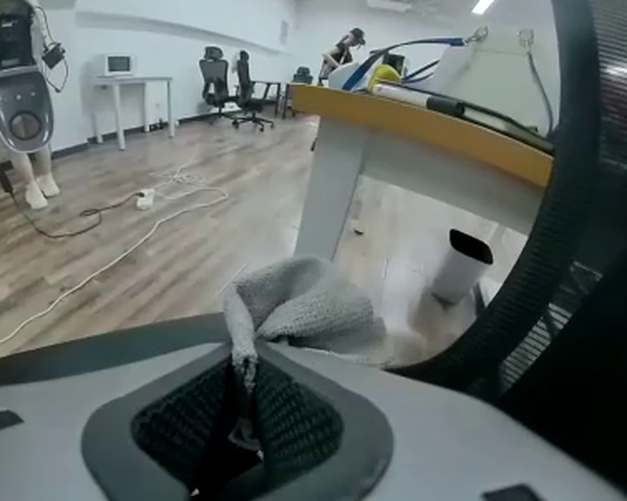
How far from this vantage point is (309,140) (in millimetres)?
3298

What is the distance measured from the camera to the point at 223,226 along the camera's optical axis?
129.5 centimetres

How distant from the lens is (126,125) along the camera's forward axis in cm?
222.3

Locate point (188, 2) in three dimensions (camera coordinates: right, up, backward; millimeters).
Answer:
(-1416, 3209, -2024)

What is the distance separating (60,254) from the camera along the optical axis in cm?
79.8

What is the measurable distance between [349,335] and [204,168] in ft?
6.958

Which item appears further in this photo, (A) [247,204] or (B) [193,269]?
(A) [247,204]

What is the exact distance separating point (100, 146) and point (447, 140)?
3070mm

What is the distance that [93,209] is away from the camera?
110.8 cm

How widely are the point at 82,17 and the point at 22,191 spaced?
1.847 meters

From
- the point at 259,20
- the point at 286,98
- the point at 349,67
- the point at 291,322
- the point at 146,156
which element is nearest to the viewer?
the point at 291,322

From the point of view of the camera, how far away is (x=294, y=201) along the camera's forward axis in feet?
5.581

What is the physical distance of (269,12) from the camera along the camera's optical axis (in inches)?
136.67

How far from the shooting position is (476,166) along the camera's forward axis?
0.608 ft

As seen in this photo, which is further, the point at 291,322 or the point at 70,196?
the point at 70,196

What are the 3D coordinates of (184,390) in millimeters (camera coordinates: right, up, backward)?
(-38, -46, -68)

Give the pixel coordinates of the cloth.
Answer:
[306, 299]

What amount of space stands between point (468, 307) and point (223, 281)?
3.844 feet
